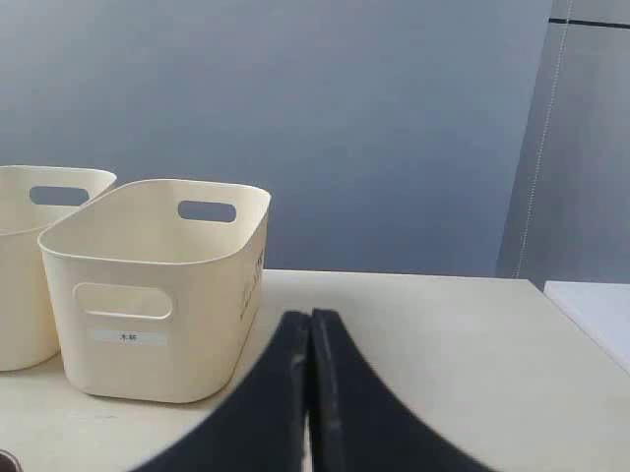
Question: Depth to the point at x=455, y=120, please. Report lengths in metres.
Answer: Looking through the camera, the point at x=455, y=120 is about 0.868 metres away.

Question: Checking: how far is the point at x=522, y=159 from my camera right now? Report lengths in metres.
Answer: The point at x=522, y=159 has a depth from the camera of 0.881 metres.

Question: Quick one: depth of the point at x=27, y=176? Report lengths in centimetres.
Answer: The point at x=27, y=176 lies at roughly 63.3 centimetres from the camera.

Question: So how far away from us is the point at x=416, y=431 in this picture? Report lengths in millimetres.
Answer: In this image, the depth of the point at x=416, y=431 is roughly 69 millimetres.

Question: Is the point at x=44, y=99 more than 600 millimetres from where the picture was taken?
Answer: yes

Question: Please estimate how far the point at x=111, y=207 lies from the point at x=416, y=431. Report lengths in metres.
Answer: The distance separating the point at x=111, y=207 and the point at x=416, y=431 is roughly 0.540 metres.

